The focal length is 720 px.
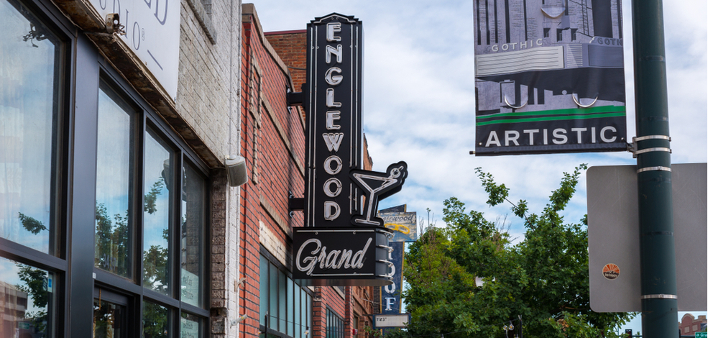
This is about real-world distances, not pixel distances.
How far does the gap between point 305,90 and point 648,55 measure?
350 inches

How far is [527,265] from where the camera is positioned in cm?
1731

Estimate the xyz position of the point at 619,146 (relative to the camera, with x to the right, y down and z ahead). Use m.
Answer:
(1.71, -0.15, 4.60)

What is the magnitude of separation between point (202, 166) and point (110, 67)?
2696 mm

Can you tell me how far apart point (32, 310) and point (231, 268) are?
4157mm

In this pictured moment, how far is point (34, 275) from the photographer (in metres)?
4.50

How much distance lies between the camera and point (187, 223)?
7.88 m

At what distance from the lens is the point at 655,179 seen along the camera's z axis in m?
4.11

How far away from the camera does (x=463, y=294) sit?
18734 mm

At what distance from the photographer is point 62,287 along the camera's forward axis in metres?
4.79

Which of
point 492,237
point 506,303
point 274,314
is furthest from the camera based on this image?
point 492,237

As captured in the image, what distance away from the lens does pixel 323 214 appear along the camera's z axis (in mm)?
12234

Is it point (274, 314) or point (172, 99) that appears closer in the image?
point (172, 99)

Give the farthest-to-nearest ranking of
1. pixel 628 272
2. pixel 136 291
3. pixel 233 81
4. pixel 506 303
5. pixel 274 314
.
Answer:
1. pixel 506 303
2. pixel 274 314
3. pixel 233 81
4. pixel 136 291
5. pixel 628 272

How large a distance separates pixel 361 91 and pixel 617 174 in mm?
8333

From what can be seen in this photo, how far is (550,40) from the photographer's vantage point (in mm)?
4906

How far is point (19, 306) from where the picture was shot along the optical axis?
435cm

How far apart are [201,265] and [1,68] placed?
14.4 ft

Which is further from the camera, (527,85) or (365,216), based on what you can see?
(365,216)

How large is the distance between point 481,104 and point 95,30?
282 cm

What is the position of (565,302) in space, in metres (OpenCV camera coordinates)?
(5.00, 3.15, 16.91)

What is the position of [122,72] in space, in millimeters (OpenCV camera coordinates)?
(-1918, -795, 5926)

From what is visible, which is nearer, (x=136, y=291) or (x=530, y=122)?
(x=530, y=122)
